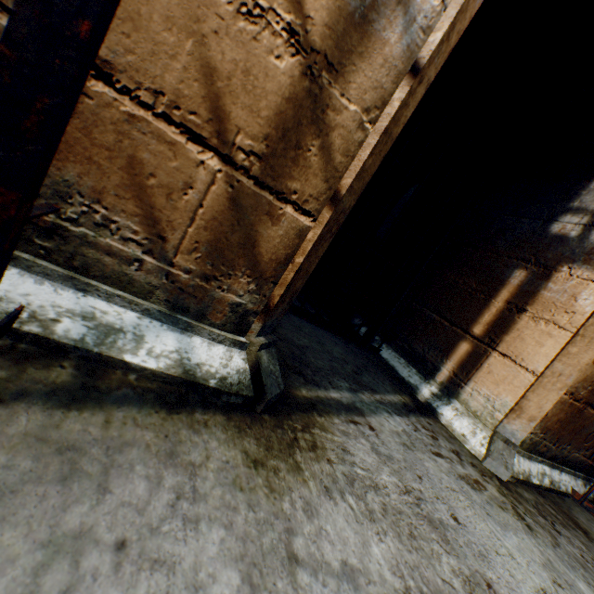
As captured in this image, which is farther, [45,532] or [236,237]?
[236,237]

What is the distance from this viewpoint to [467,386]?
2.12 meters

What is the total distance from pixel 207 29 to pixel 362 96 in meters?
0.41

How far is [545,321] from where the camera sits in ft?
6.25

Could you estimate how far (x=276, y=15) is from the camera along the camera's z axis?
686 millimetres

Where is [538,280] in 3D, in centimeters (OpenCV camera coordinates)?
(166, -11, 204)

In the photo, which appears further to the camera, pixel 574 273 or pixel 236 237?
pixel 574 273

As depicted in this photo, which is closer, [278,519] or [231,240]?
[278,519]

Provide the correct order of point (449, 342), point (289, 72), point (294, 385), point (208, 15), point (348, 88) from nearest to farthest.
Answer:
point (208, 15) → point (289, 72) → point (348, 88) → point (294, 385) → point (449, 342)

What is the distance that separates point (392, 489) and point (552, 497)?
1.79m

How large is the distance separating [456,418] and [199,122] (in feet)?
7.40

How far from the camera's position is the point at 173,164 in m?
0.73

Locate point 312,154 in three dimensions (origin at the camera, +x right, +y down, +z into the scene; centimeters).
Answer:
(4, -40, 83)

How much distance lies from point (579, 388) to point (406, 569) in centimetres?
181

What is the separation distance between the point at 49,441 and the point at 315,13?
1072 millimetres

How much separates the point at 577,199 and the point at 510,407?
59.5 inches

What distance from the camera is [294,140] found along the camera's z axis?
2.62 feet

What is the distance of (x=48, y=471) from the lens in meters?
0.50

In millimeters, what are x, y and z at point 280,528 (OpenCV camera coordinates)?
(-35, 503, 646)

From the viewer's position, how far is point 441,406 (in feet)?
7.03

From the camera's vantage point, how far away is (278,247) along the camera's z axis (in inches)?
35.4

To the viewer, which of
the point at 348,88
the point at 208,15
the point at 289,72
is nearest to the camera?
the point at 208,15

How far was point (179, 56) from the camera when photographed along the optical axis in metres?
0.66
